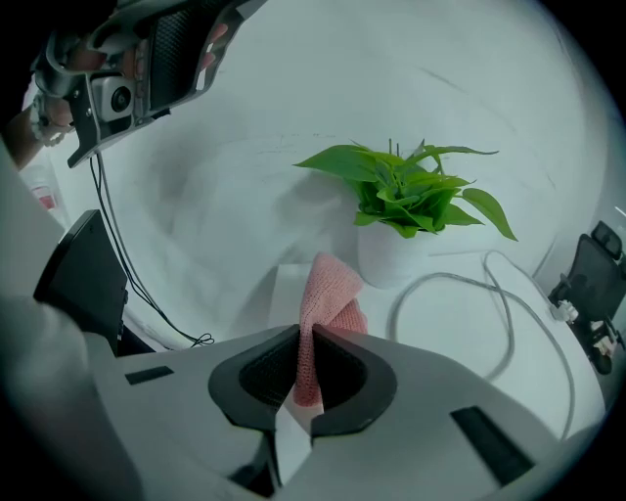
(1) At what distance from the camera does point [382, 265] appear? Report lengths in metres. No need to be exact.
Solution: 0.17 metres
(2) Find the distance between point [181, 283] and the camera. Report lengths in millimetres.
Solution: 279 millimetres
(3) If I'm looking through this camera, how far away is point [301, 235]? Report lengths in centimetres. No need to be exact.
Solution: 24 centimetres
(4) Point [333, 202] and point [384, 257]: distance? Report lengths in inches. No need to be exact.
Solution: 4 inches
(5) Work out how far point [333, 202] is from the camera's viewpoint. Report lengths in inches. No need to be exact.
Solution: 8 inches
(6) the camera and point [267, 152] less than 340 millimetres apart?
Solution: Yep
